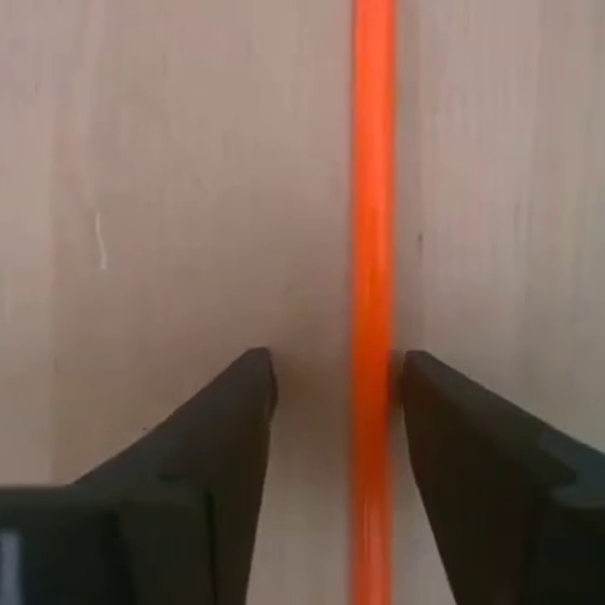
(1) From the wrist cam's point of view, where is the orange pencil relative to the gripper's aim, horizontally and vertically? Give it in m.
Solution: 0.007 to the right and 0.025 down
